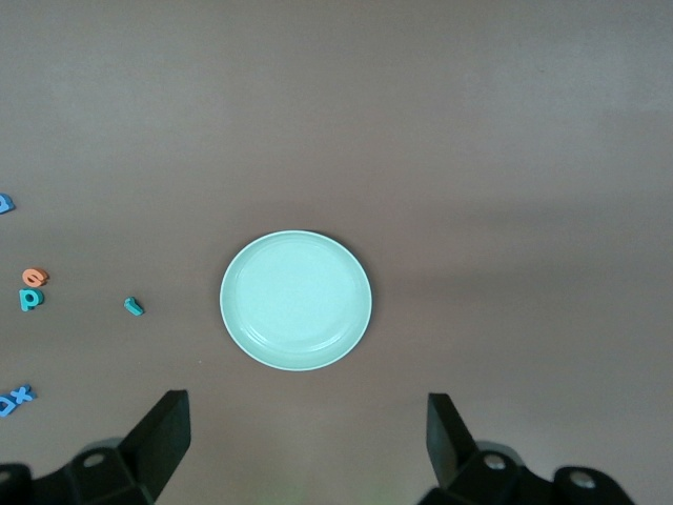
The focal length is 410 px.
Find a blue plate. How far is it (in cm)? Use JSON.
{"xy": [296, 294], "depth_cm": 55.2}
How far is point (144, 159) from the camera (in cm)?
50.4
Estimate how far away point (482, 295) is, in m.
0.56
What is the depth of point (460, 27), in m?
0.47
